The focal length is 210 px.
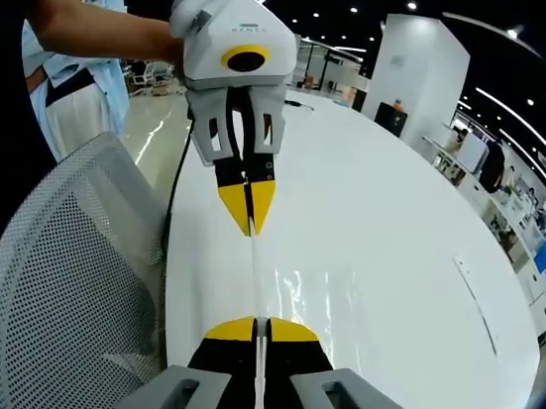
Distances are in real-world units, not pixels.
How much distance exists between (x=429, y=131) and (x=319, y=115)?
1818 mm

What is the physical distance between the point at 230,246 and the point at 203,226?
5.4cm

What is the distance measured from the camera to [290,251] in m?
0.293

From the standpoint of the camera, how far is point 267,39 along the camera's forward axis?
91mm

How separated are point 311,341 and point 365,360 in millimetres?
192

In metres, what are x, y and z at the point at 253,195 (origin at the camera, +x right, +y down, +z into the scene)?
(-0.016, -0.007, 0.171)

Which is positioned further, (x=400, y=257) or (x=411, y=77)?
(x=411, y=77)

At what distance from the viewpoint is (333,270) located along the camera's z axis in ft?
0.914

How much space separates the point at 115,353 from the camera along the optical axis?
0.354 ft

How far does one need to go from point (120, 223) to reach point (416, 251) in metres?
0.506

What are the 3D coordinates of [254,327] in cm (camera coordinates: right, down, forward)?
(-0.8, 5.8, 8.6)

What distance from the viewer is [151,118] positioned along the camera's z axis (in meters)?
2.694

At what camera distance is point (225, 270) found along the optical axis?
247 mm

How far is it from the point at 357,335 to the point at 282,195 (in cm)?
27.3

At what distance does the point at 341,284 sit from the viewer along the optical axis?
0.262 metres

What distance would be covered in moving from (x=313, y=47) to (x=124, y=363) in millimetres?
6795

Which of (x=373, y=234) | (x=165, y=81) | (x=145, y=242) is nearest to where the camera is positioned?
(x=145, y=242)

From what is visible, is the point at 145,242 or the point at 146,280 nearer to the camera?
the point at 146,280

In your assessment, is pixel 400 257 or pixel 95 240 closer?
pixel 95 240

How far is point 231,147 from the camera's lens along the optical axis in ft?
0.519

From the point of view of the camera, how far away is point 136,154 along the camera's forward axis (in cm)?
182.8

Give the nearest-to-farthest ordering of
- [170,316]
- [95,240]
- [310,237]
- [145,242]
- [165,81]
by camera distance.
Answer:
[95,240] < [170,316] < [145,242] < [310,237] < [165,81]

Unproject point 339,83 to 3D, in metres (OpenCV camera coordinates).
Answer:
(1.942, -3.477, 5.016)
